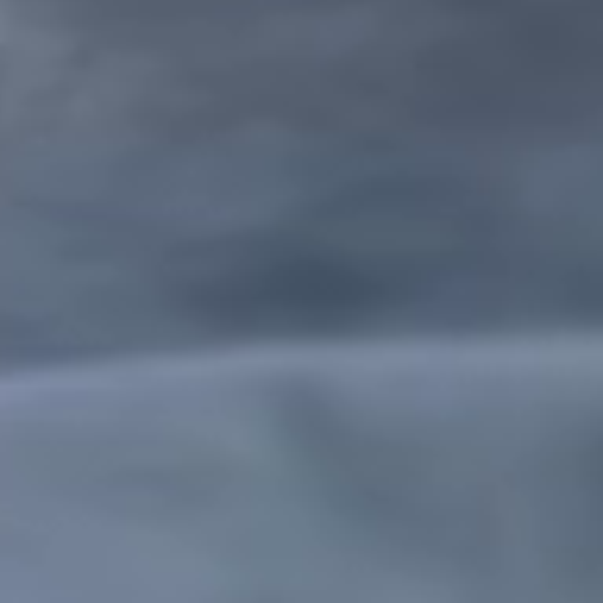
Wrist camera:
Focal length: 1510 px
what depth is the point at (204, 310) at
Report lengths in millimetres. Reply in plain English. About 244 mm.
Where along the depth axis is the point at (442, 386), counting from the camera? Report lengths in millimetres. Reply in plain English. Roughly 268 mm from the viewpoint.
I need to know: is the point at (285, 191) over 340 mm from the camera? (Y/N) N
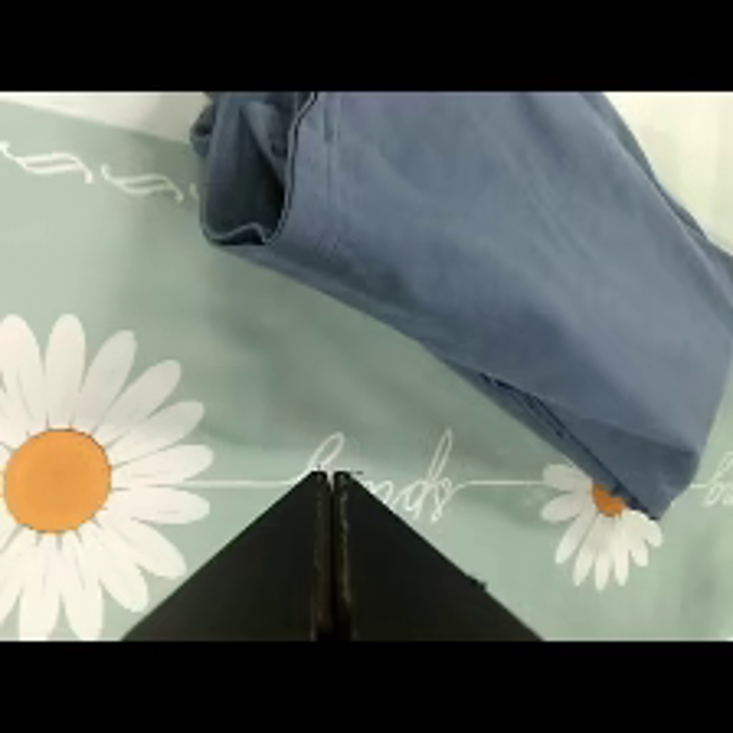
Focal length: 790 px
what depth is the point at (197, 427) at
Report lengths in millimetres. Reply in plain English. About 312 mm.
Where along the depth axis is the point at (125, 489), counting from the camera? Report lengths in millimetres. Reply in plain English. Roughly 296 mm from the viewpoint.
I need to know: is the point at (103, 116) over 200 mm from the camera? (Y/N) Y
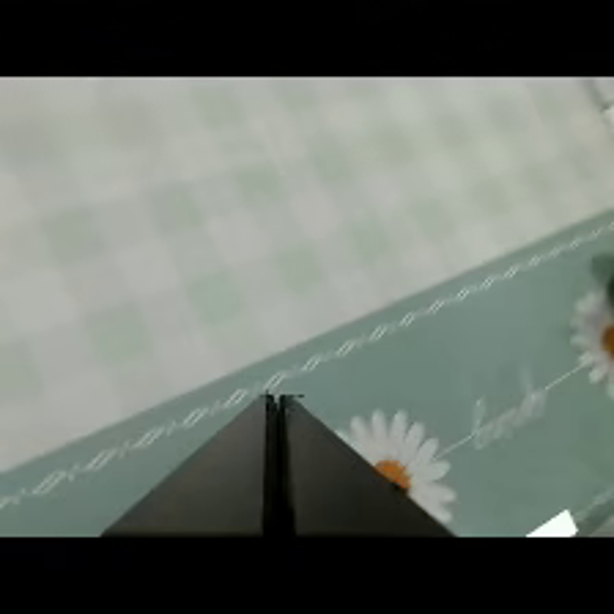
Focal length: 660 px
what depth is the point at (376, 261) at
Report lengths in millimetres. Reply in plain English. About 562 mm.
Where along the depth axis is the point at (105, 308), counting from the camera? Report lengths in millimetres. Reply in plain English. Roughly 450 mm from the viewpoint.
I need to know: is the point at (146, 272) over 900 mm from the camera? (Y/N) N
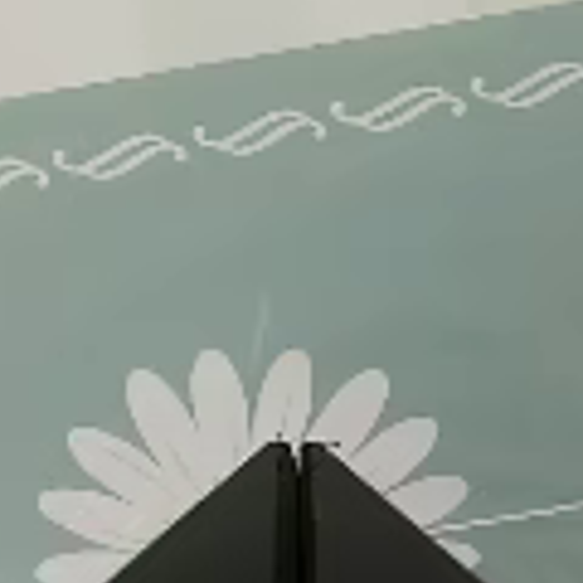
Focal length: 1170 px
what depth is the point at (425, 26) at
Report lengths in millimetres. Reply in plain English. About 287 mm.
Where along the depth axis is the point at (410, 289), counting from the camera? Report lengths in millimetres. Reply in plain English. Roughly 303 mm from the viewpoint.
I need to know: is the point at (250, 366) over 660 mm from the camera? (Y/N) N
